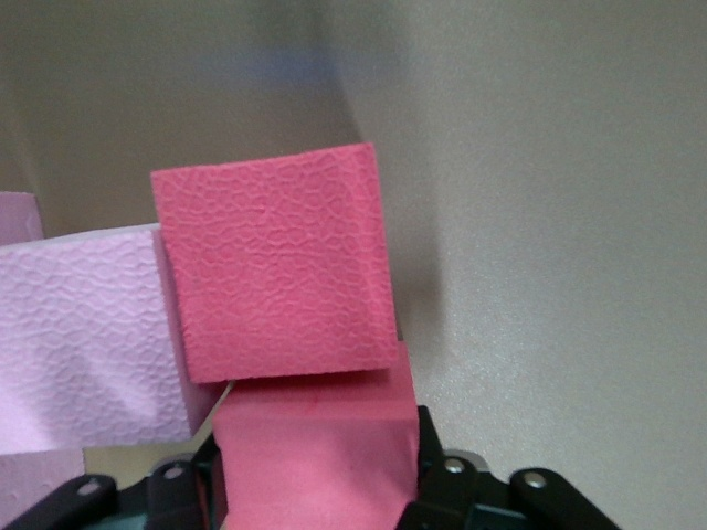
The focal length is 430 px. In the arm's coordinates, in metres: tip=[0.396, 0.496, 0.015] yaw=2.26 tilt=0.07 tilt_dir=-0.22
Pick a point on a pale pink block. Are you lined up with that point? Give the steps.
Pale pink block: at (320, 447)
Going straight down, the gripper lands at: (327, 422)
Gap right in the picture ≈ 0.002 m
Gap up in the picture ≈ 0.014 m (measured parallel to the ground, though from here the point appears below the landing spot)
Picture right, in the arm's axes = (cos(yaw), sin(yaw)) = (cos(2.26), sin(2.26)) = (-0.636, 0.772)
Picture up, in the arm's axes = (-sin(yaw), cos(yaw)) = (-0.772, -0.636)
Move = gap right × picture right + gap up × picture up = 0.002 × (-0.636, 0.772) + 0.014 × (-0.772, -0.636) = (-0.012, -0.007) m
Target = tip + move = (0.396, 0.496) + (-0.012, -0.007) = (0.384, 0.489) m
Distance to move = √((-0.012)² + (-0.007)²) = 0.014 m
Lined up (within 0.02 m)? 0.014 < 0.02, so yes
